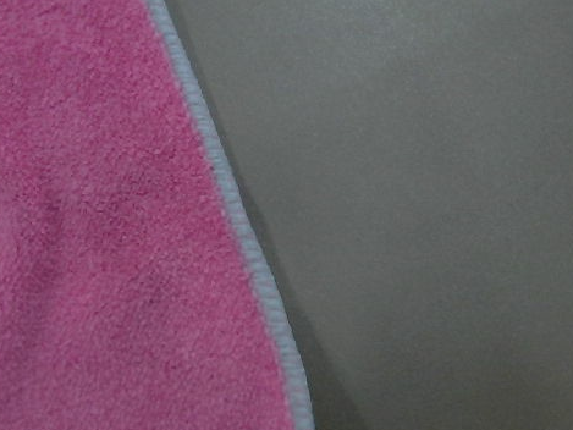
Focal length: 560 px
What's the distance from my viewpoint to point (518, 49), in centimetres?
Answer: around 18.1 cm
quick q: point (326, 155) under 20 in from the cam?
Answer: yes
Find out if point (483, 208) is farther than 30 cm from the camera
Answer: no
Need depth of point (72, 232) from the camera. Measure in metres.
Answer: around 0.189 m
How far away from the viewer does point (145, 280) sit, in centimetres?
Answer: around 17.8 cm
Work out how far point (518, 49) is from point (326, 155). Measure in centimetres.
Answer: around 6.8 cm
